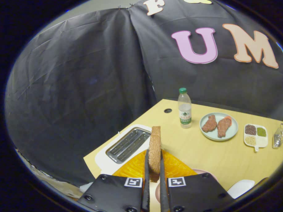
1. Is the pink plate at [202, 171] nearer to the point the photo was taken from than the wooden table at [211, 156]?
yes
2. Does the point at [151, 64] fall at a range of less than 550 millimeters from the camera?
no
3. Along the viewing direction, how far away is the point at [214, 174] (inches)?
7.6 inches
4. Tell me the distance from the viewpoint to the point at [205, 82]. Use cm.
56.3 centimeters
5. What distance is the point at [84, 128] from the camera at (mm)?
699 millimeters
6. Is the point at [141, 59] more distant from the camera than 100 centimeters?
no
